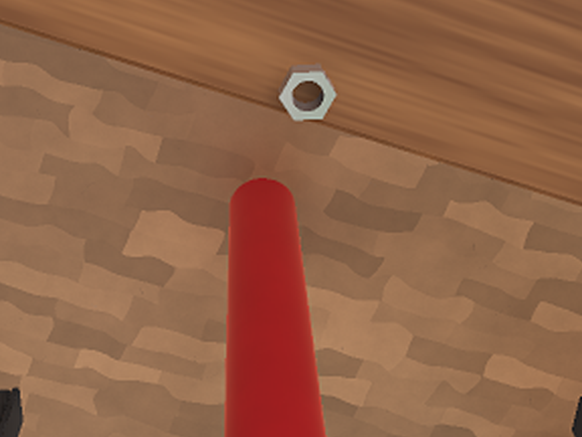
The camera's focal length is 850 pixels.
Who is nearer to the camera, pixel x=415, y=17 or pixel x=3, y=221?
pixel x=415, y=17
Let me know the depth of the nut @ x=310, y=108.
about 0.223 m
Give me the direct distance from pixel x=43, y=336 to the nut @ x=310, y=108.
about 1.093 m
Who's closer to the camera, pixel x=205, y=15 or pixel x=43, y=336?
pixel x=205, y=15
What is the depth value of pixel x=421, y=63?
about 0.225 m
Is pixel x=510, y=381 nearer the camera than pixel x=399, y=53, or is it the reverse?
pixel x=399, y=53
